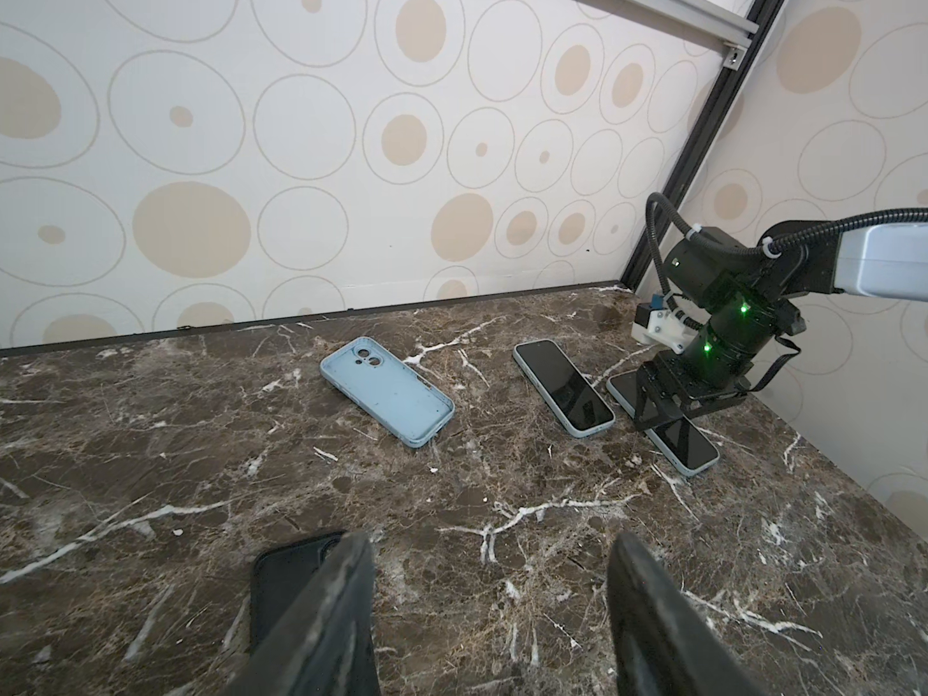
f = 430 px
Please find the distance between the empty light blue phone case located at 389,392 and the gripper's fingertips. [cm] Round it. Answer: 40
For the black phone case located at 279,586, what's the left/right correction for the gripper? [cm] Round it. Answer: left by 15
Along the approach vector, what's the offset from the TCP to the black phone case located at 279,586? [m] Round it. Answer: 0.14
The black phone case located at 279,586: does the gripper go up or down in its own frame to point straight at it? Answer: down
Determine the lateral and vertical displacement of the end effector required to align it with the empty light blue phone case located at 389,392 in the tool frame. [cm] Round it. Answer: left by 10, down by 20
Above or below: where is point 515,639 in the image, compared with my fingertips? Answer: below
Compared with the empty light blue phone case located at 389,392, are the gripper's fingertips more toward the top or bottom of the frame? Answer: bottom
